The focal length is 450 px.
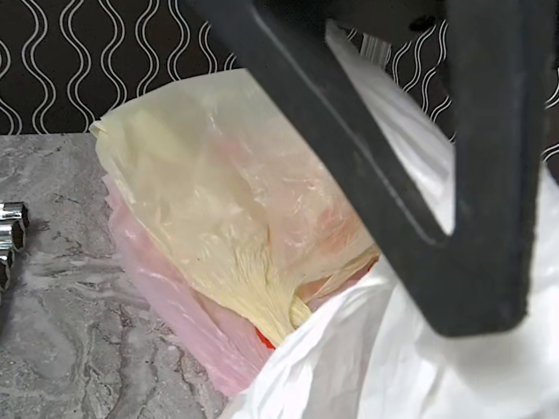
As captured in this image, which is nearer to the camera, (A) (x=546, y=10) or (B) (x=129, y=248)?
(A) (x=546, y=10)

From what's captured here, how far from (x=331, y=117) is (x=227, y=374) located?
1.001 feet

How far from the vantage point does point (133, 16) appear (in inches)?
25.21

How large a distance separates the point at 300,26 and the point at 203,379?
316 millimetres

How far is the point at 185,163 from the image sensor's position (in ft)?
1.55

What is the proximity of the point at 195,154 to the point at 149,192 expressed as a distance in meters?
0.07

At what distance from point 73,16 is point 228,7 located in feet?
1.97

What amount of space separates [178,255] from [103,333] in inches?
3.09

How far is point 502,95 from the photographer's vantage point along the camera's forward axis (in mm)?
55

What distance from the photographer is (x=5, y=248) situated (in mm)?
416

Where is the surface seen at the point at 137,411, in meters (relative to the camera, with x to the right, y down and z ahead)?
(-0.095, 0.132, 0.329)

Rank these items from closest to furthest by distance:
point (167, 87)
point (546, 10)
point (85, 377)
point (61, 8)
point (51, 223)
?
1. point (546, 10)
2. point (85, 377)
3. point (51, 223)
4. point (167, 87)
5. point (61, 8)

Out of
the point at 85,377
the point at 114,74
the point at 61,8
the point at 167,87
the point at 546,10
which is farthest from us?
the point at 114,74

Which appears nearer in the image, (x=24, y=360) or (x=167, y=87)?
(x=24, y=360)

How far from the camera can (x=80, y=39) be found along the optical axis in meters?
0.63

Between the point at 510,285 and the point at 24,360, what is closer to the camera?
the point at 510,285

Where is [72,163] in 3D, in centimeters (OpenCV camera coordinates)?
(-22.0, -4.4, 56.1)

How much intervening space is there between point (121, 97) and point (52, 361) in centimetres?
41.6

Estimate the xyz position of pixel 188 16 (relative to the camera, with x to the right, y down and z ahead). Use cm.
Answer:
(-11.3, -24.1, 66.7)

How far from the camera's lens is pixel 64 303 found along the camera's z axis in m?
0.40

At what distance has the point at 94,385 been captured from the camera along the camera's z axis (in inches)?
13.48

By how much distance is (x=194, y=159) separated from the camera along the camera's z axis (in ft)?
1.58

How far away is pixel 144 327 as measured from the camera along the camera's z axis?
1.276ft
